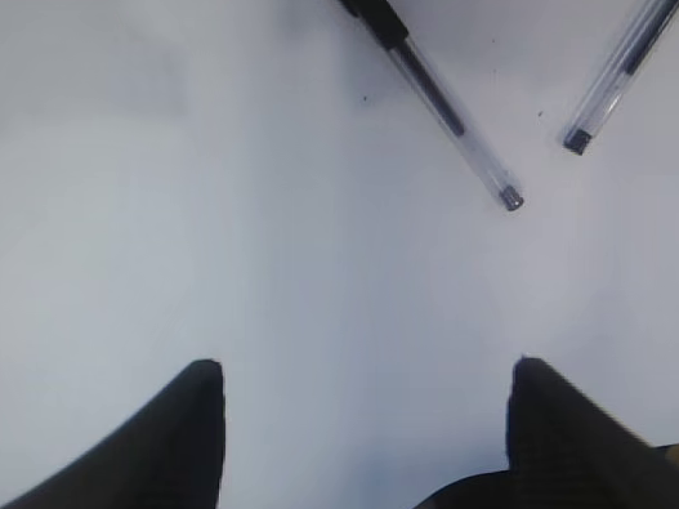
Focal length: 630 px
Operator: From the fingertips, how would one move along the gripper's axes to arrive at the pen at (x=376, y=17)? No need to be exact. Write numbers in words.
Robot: Right zero centimetres, up six centimetres, forward fourteen centimetres
